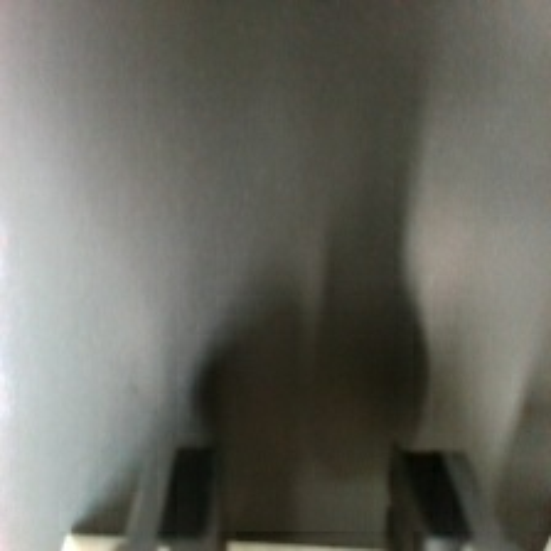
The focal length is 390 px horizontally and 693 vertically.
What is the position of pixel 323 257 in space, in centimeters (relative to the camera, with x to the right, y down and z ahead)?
(0.8, -0.2, 7.4)

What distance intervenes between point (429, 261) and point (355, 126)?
2.2 centimetres

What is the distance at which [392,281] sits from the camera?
0.249 ft

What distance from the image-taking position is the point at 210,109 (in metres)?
0.06

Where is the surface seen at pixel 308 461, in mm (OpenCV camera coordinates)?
(7, 25, 91)

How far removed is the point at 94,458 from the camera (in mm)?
88

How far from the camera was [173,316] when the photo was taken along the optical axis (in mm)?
77

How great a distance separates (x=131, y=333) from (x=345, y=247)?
4.3 centimetres

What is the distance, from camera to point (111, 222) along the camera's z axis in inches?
2.77

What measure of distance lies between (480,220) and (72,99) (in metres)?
0.07

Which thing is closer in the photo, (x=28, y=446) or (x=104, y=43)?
(x=104, y=43)

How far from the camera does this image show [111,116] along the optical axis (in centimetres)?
6.4

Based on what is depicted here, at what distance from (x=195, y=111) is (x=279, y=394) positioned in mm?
39

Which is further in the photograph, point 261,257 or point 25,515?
point 25,515

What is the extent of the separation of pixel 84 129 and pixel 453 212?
65 millimetres

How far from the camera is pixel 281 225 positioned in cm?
7.1

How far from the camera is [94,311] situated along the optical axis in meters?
0.08

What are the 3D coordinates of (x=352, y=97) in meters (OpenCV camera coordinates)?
(0.012, -0.016, 0.064)

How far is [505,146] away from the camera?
68 millimetres

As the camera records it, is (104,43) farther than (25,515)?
No
